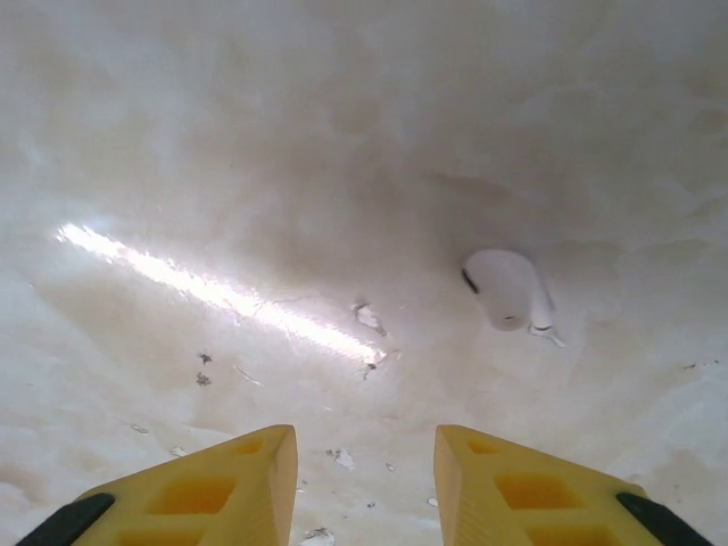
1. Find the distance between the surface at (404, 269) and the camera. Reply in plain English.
Measured from the camera, the surface at (404, 269) is 126 mm away.
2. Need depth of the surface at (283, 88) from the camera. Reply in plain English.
The z-distance from the camera to the surface at (283, 88) is 107 mm.
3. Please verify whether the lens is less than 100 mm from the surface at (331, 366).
No
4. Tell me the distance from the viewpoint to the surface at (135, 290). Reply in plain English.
The camera depth at the surface at (135, 290) is 127 mm.
